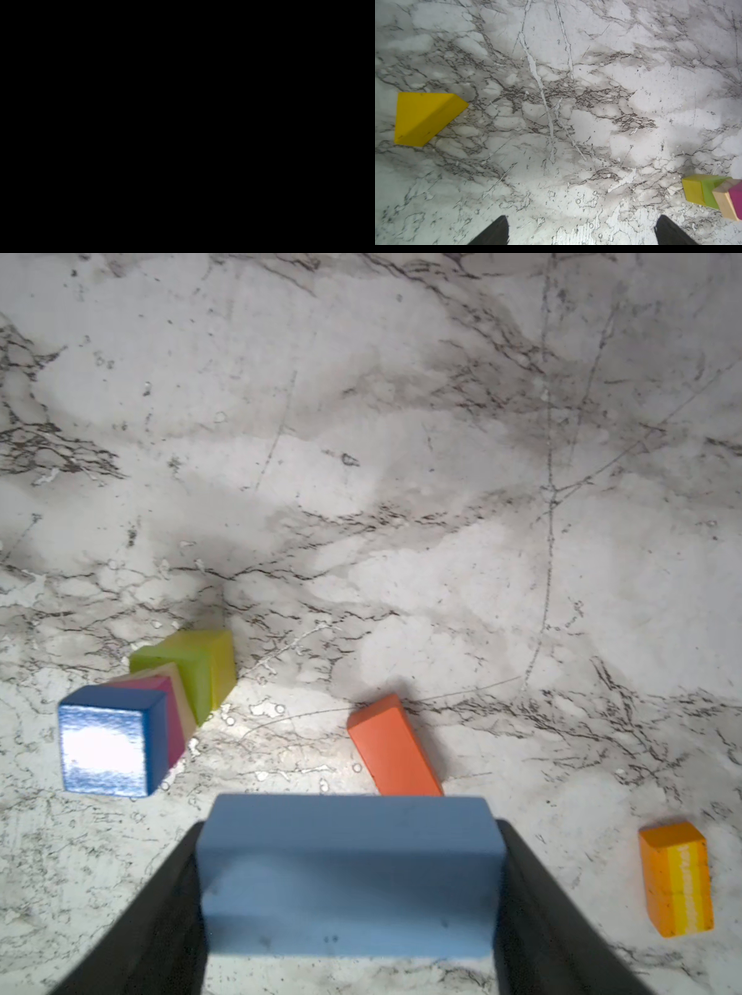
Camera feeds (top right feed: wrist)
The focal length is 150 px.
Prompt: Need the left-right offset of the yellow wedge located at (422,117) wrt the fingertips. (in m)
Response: left: 0.135

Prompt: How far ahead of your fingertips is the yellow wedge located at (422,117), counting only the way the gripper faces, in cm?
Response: 6.4

